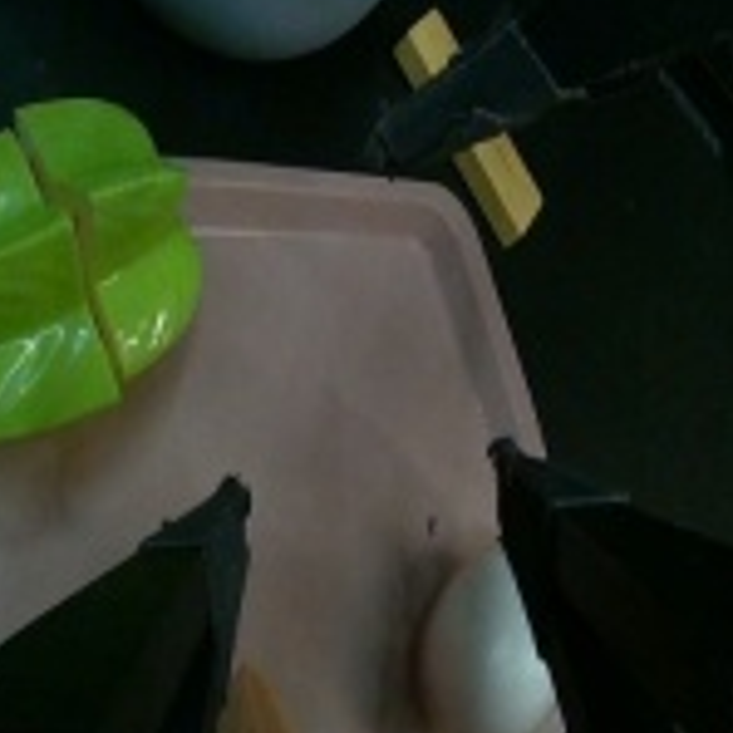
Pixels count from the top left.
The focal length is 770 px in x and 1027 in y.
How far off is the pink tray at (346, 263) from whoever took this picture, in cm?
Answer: 27.9 cm
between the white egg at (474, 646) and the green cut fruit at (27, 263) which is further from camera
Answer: the white egg
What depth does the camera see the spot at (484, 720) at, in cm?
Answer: 22.8 cm
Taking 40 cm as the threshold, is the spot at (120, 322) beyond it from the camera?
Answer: nope
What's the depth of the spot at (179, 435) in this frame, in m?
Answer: 0.217 m
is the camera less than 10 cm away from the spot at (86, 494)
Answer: nope
